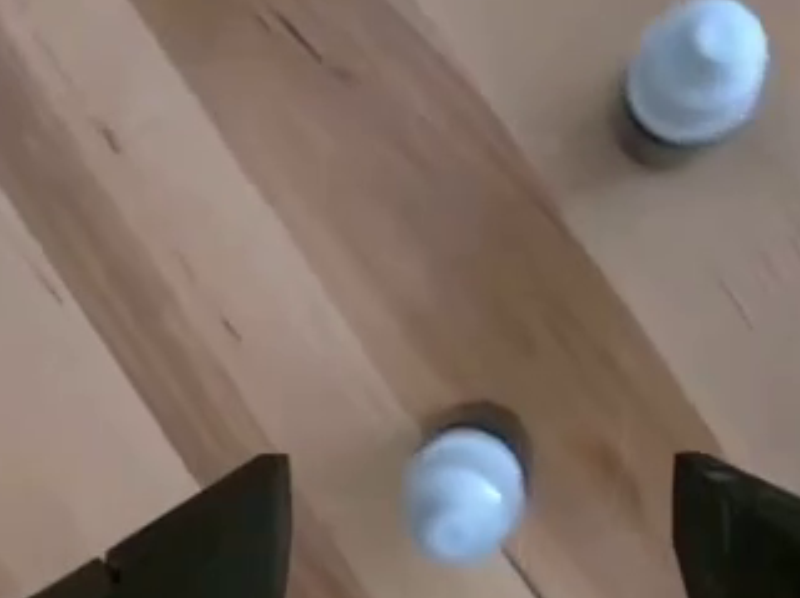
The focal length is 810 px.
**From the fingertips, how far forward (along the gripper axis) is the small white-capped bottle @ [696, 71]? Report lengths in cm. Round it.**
1 cm

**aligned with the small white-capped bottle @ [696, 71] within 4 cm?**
no

